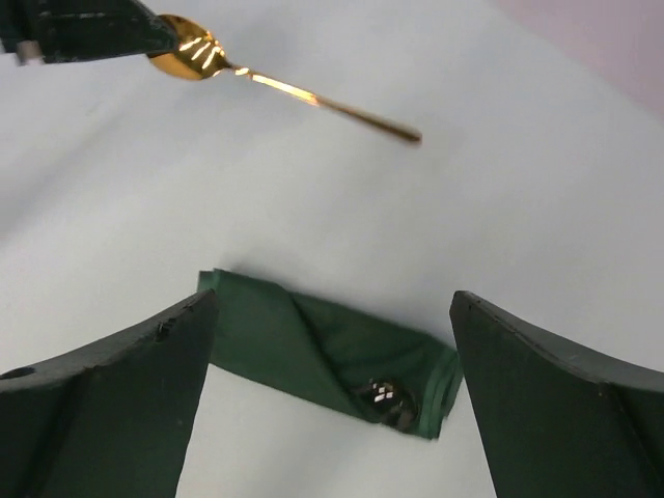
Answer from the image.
The straight-line distance between the gripper tips and the narrow case near (x=311, y=342) is 23.9 centimetres.
